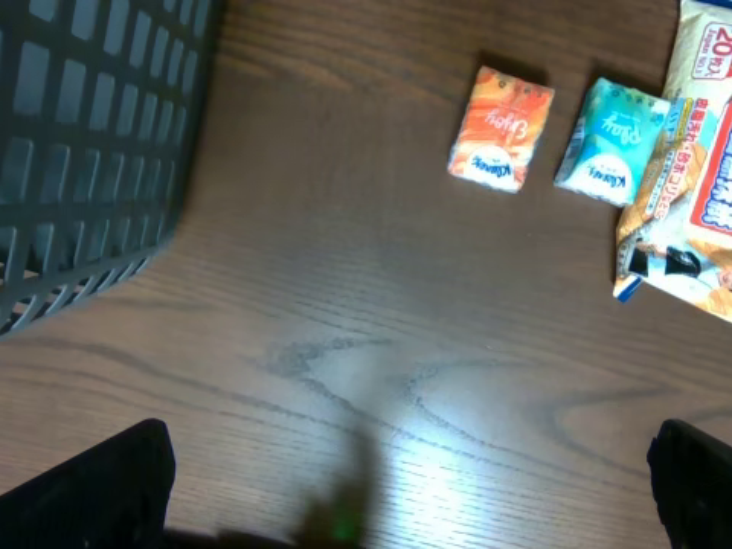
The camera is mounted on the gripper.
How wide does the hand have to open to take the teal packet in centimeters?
5.1 centimeters
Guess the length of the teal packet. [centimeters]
7.4 centimeters
